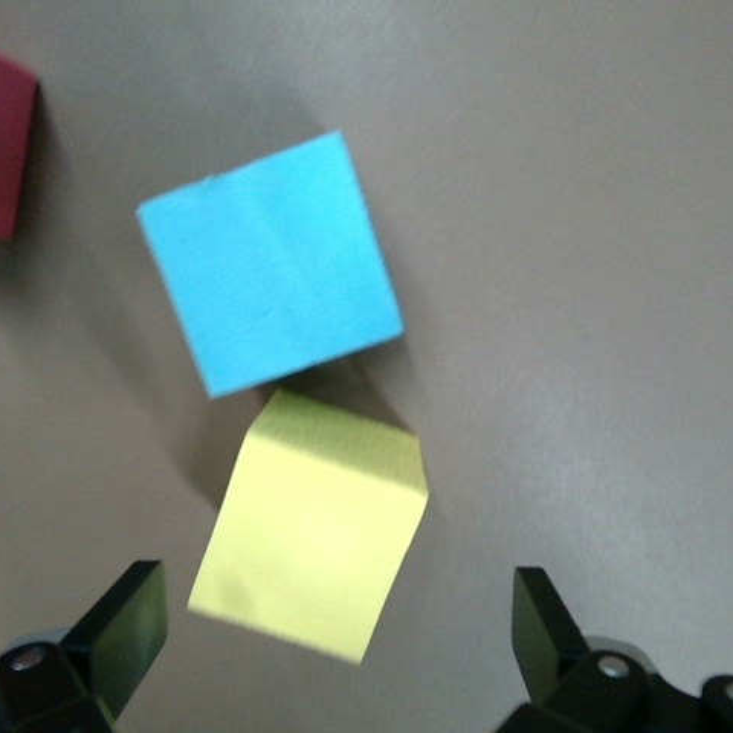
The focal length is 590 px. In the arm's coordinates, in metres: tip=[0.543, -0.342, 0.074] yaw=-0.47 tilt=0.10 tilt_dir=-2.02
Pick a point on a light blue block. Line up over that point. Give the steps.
Light blue block: at (266, 251)
Going straight down, the gripper lands at: (343, 562)
Error right in the picture: about -0.019 m
Error up in the picture: about 0.096 m
Picture right, in the arm's axes = (cos(yaw), sin(yaw)) = (cos(-0.47), sin(-0.47)) = (0.892, -0.453)
Picture up, in the arm's axes = (-sin(yaw), cos(yaw)) = (0.453, 0.892)
Move = error right * picture right + error up * picture up = -0.019 * (0.892, -0.453) + 0.096 * (0.453, 0.892) = (0.027, 0.094) m
Target = tip + move = (0.543, -0.342) + (0.027, 0.094) = (0.570, -0.248) m
Length of the move = sqrt(0.027^2 + 0.094^2) = 0.098 m
Lined up already (within 0.02 m)? 0.098 >= 0.02, so no
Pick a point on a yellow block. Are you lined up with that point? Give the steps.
Yellow block: at (327, 495)
Going straight down, the gripper lands at: (343, 562)
Error right in the picture: about -0.004 m
Error up in the picture: about 0.023 m
Picture right, in the arm's axes = (cos(yaw), sin(yaw)) = (cos(-0.47), sin(-0.47)) = (0.892, -0.453)
Picture up, in the arm's axes = (-sin(yaw), cos(yaw)) = (0.453, 0.892)
Move = error right * picture right + error up * picture up = -0.004 * (0.892, -0.453) + 0.023 * (0.453, 0.892) = (0.007, 0.022) m
Target = tip + move = (0.543, -0.342) + (0.007, 0.022) = (0.550, -0.320) m
Length of the move = sqrt(0.007^2 + 0.022^2) = 0.023 m
Lined up (within 0.02 m)? 0.023 >= 0.02, so no
